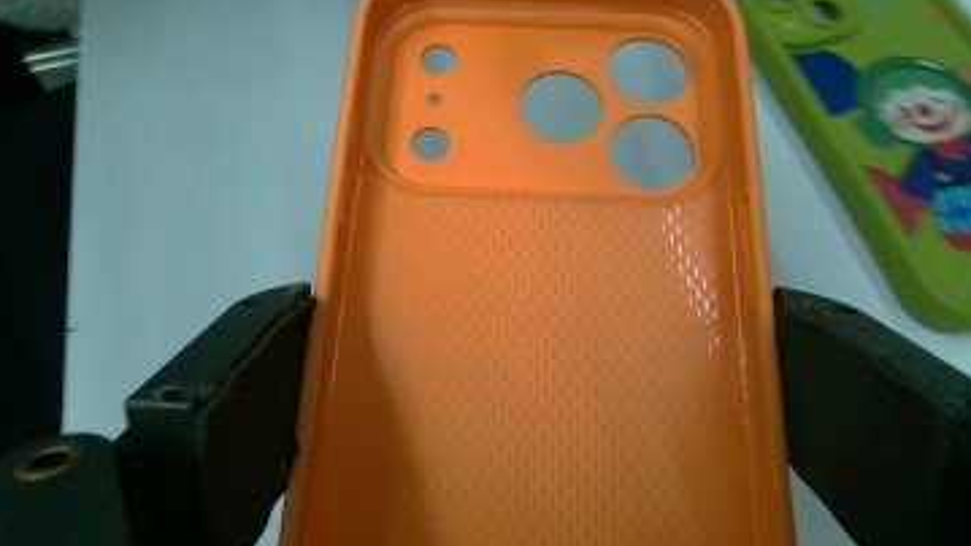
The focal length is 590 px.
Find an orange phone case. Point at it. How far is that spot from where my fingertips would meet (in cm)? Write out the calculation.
Where the fingertips would meet: at (525, 307), depth ~ 11.2 cm
Orange phone case: at (542, 341), depth ~ 9.0 cm
Ahead = object depth - fingertip depth = 9.0 - 11.2 = -2.2 cm
Right of the fingertips ~ 0.1 cm
Down from the fingertips ~ 0.4 cm
Distance = sqrt(ahead**2 + right**2 + down**2) = sqrt((-2.2)**2 + 0.1**2 + 0.4**2) = 2.2 cm
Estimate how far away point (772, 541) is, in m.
0.078
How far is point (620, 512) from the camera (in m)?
0.081
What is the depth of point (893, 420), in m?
0.063
